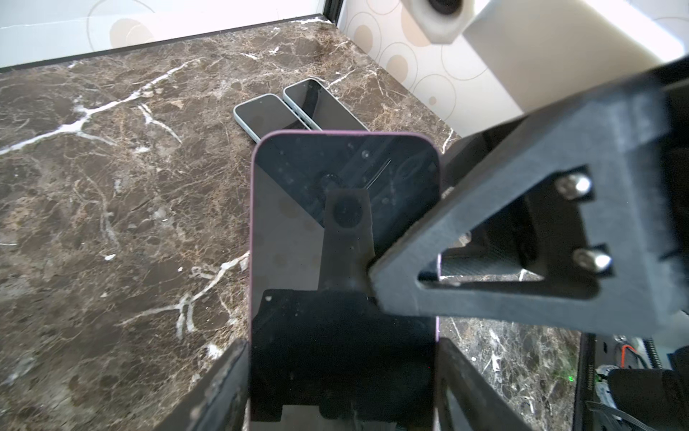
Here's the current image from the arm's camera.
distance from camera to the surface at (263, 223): 9.3 cm
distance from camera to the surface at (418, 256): 8.0 cm
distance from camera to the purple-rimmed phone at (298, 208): 9.3 cm
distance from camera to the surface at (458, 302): 8.1 cm
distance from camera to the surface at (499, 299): 7.8 cm
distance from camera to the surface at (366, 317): 9.2 cm
